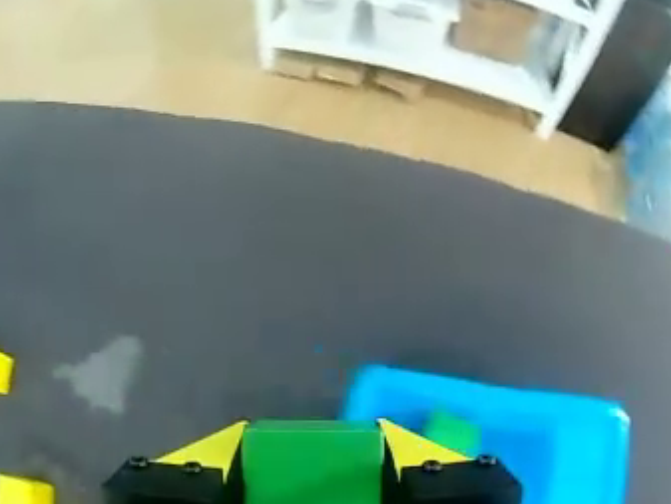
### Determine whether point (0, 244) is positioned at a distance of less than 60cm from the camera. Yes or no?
Yes

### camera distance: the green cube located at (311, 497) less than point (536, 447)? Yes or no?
Yes

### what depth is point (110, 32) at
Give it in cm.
170.2cm

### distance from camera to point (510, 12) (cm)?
118.2cm

